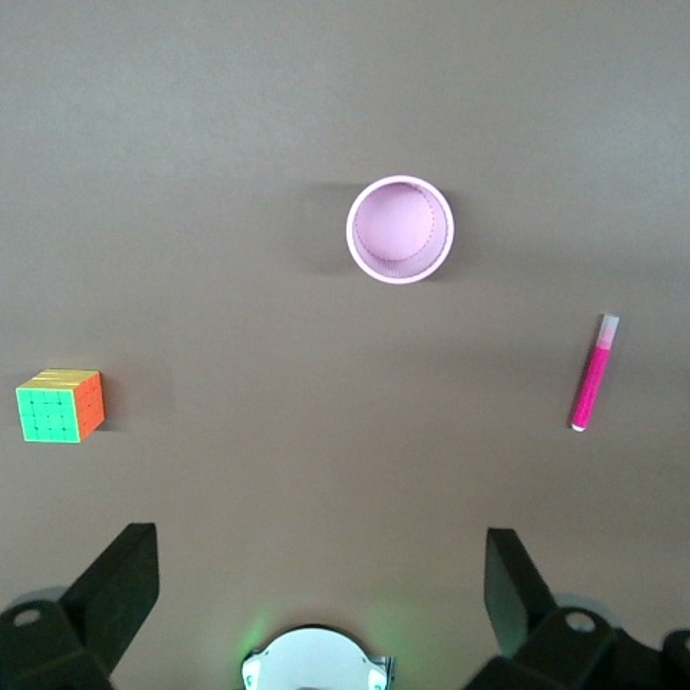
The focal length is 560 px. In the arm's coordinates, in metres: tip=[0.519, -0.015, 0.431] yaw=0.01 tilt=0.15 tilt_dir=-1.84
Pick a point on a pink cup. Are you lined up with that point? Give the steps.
Pink cup: at (401, 223)
Where the gripper would land: (362, 314)
Offset right in the picture ~ 0.042 m
Offset up in the picture ~ 0.094 m
Picture right, in the arm's axes = (cos(yaw), sin(yaw)) = (cos(0.01), sin(0.01)) = (1.000, 0.010)
Picture up, in the arm's axes = (-sin(yaw), cos(yaw)) = (-0.010, 1.000)
Move = offset right * picture right + offset up * picture up = 0.042 * (1.000, 0.010) + 0.094 * (-0.010, 1.000) = (0.041, 0.094) m
New position = tip + move = (0.519, -0.015) + (0.041, 0.094) = (0.560, 0.079) m
Distance to move = sqrt(0.041**2 + 0.094**2) = 0.103 m
Lined up (within 0.02 m)? 0.103 >= 0.02, so no
